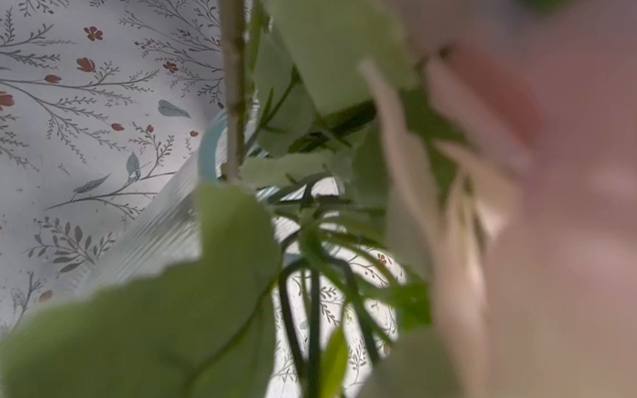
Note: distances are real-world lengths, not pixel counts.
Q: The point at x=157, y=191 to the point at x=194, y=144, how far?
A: 2.5 in
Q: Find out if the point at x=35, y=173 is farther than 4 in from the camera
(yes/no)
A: Yes
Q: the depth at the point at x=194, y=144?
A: 14.3 in
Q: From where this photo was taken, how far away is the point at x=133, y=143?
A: 12.7 in
